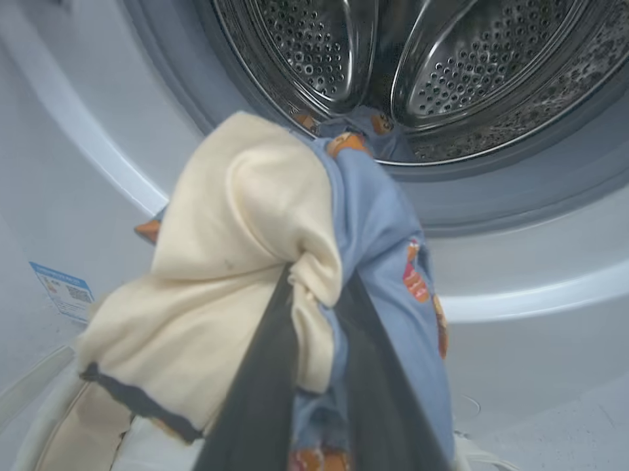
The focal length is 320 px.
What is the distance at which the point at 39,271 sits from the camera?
322 millimetres

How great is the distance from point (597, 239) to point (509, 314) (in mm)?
81

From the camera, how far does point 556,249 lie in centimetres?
21.2

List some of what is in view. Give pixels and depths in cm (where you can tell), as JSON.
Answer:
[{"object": "bunched garment", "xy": [238, 248]}, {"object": "blue sticker", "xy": [63, 288], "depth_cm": 33.3}]

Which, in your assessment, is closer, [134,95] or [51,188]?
[134,95]

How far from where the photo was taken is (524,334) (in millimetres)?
251

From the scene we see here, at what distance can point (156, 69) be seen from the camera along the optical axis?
0.187 meters

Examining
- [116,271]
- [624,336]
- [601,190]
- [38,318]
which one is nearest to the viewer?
[601,190]

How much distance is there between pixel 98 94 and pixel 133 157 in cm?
4.4

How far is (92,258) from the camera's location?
0.956 ft

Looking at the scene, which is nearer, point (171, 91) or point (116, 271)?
point (171, 91)

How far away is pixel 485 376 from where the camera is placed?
0.995 ft

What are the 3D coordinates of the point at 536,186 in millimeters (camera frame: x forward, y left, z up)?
(191, -135, 30)

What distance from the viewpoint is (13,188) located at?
25.2 cm

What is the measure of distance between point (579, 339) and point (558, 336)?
0.055 feet

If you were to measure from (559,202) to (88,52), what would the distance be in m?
0.287

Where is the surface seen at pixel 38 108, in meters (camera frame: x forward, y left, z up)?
(0.205, 0.177, 0.081)

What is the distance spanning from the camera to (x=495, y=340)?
0.863 ft
